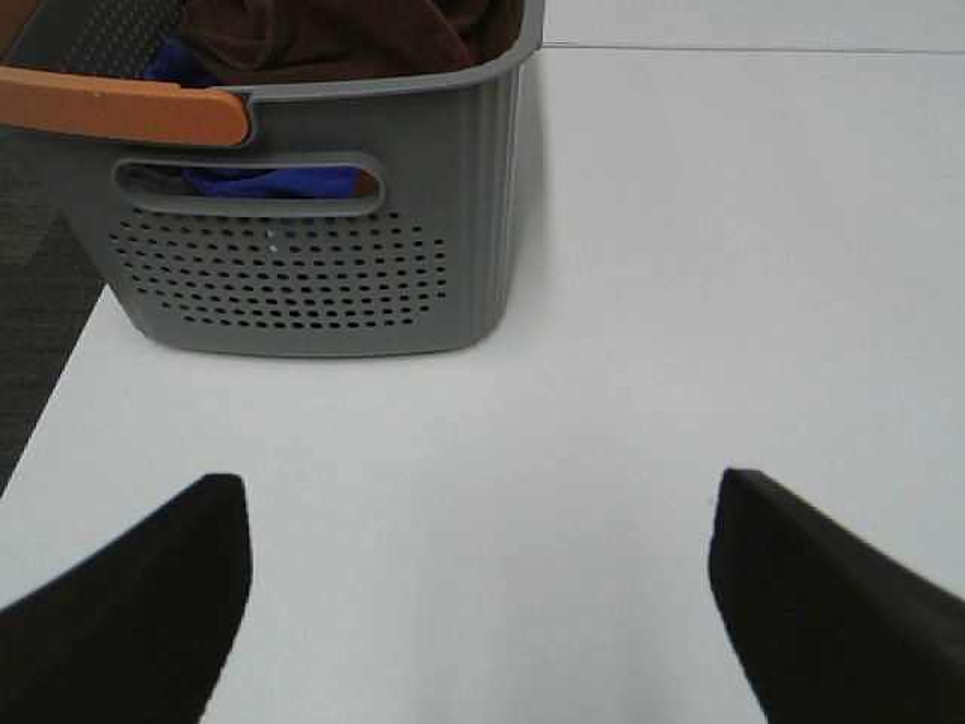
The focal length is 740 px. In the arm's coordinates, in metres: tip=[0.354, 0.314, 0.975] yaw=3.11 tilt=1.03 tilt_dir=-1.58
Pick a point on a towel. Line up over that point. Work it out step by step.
Towel: pixel (344, 32)
Going straight down, the gripper lands: below the image
Offset right in the image ≈ -0.090 m
Offset up in the image ≈ 0.411 m
Image right, in the arm's axes = (cos(yaw), sin(yaw)) = (cos(3.11), sin(3.11)) = (-1.000, 0.032)
Image up, in the arm's axes = (-sin(yaw), cos(yaw)) = (-0.032, -1.000)
Move = offset right × image right + offset up × image up = -0.090 × (-1.000, 0.032) + 0.411 × (-0.032, -1.000) = (0.077, -0.414) m
New position = tip + move = (0.354, 0.314) + (0.077, -0.414) = (0.431, -0.100) m
Distance to move = √(0.077² + (-0.414)²) = 0.421 m
Lined up to begin with (within 0.02 m)? 0.421 ≥ 0.02, so no
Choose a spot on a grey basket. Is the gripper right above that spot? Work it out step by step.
Grey basket: pixel (324, 278)
Going straight down, the gripper lands: below the image
Offset right in the image ≈ -0.082 m
Offset up in the image ≈ 0.214 m
Image right, in the arm's axes = (cos(yaw), sin(yaw)) = (cos(3.11), sin(3.11)) = (-1.000, 0.032)
Image up, in the arm's axes = (-sin(yaw), cos(yaw)) = (-0.032, -1.000)
Move = offset right × image right + offset up × image up = -0.082 × (-1.000, 0.032) + 0.214 × (-0.032, -1.000) = (0.075, -0.217) m
New position = tip + move = (0.354, 0.314) + (0.075, -0.217) = (0.429, 0.097) m
Distance to move = √(0.075² + (-0.217)²) = 0.230 m
Lined up (within 0.02 m)? 0.230 ≥ 0.02, so no
